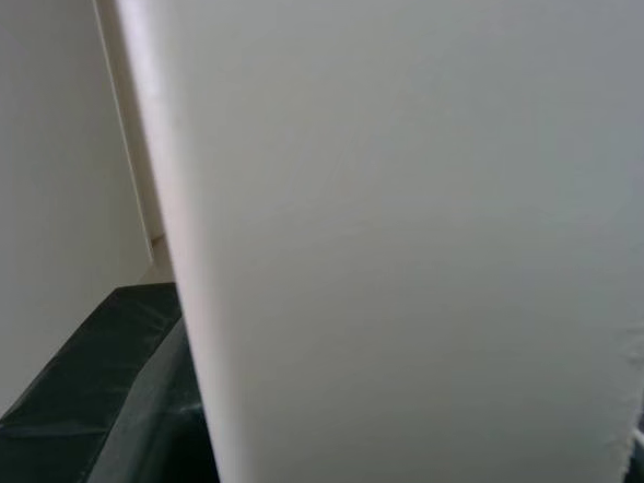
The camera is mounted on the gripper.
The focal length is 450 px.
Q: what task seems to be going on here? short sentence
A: The task isn't clear, as a plain pale surface right in front of the camera blocks most of the view.
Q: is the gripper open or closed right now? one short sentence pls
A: I can't tell, since no gripper fingers are clearly visible in this view.
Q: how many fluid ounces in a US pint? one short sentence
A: There are 16 US fluid ounces in a US pint.
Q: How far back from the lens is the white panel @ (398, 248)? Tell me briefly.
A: Depth: 4.3 cm.
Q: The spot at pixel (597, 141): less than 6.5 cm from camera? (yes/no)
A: yes
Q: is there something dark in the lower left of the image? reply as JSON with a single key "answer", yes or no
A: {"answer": "yes"}
